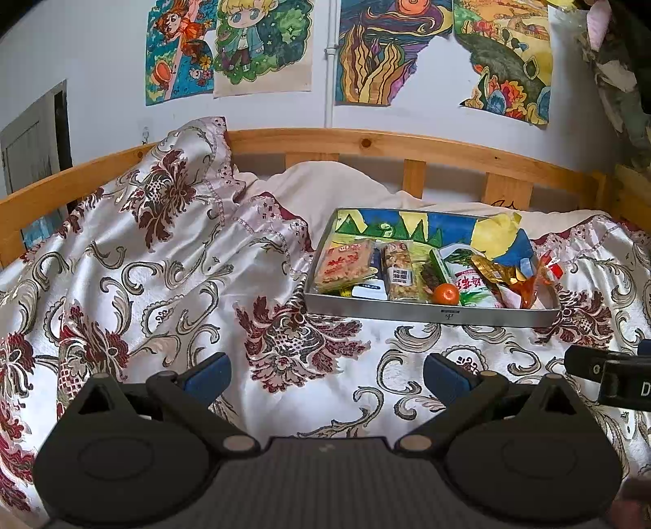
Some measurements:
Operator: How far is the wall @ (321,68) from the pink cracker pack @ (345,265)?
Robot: ~50.0 cm
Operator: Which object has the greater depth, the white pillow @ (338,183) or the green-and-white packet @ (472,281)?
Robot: the white pillow
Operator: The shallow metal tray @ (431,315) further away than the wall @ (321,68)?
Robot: no
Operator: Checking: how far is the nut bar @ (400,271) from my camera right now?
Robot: ~40.2 cm
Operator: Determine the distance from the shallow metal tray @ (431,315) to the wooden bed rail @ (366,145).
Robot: ~40.3 cm
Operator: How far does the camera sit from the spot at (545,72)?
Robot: ~44.0 cm
